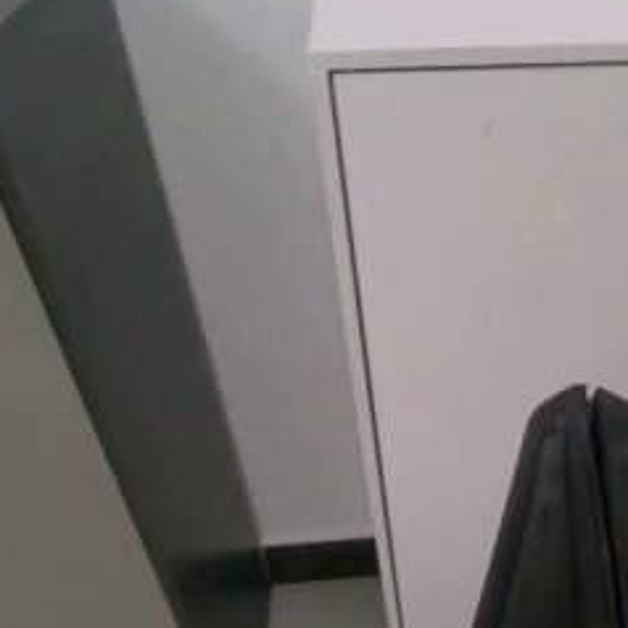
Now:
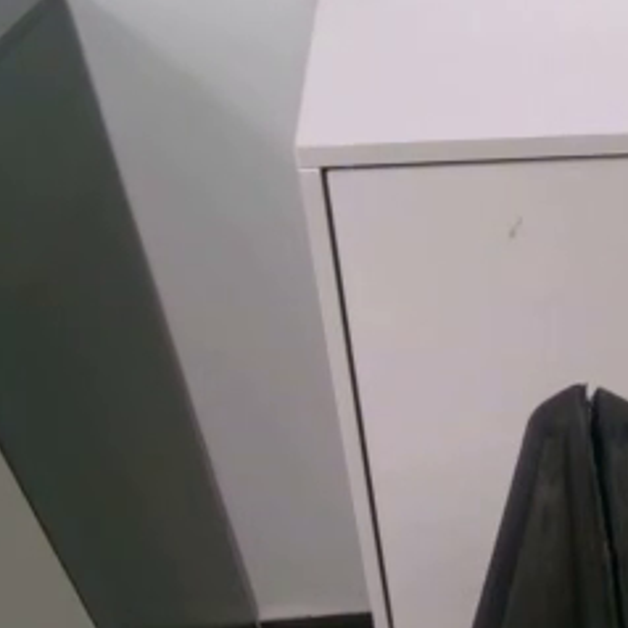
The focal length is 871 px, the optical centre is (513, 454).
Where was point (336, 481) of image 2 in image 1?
[335, 409]
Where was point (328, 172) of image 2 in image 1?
[334, 75]
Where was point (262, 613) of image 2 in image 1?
[265, 539]
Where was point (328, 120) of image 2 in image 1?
[335, 31]
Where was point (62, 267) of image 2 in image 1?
[100, 184]
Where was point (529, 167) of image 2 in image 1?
[498, 73]
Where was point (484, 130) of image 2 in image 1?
[461, 42]
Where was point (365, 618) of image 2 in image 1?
[365, 542]
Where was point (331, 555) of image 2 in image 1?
[330, 483]
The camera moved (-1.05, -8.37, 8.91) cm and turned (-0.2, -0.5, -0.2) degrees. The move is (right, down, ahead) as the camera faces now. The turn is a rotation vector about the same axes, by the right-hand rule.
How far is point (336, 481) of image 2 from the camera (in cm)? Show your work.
Match in image 1: (335, 409)
Lens distortion: small
With the camera's turn undone = (335, 409) rotated by (0.2, 0.5, 0.2) degrees = (343, 405)
Shift in y = 405 - 481 = -76 px
Pixels from centre = 405 - 454 = -49 px
Depth = (focal length * move down - pixels from centre * move ahead) / shift = (871 * (-8.37) - (-49) * 8.91) / (-76) = (-7290.27 - (-436.59)) / (-76) = -6853.68 / (-76) = 90.2 cm
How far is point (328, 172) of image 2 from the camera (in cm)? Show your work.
Match in image 1: (334, 75)
Lens distortion: small
With the camera's turn undone = (334, 75) rotated by (0.2, 0.5, 0.2) degrees = (343, 71)
Shift in y = 71 - 172 = -101 px
Pixels from centre = 71 - 454 = -383 px
Depth = (focal length * move down - pixels from centre * move ahead) / shift = (871 * (-8.37) - (-383) * 8.91) / (-101) = (-7290.27 - (-3412.53)) / (-101) = -3877.74 / (-101) = 38.4 cm
